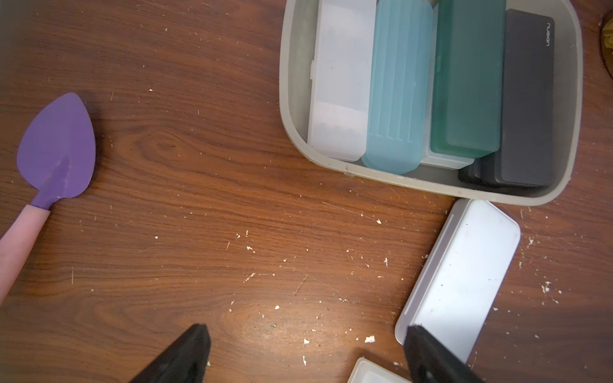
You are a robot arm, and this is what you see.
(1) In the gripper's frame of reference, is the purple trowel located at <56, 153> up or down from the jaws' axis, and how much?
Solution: 2.9 centimeters up
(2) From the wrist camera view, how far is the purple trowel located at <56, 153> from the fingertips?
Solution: 31.5 centimeters
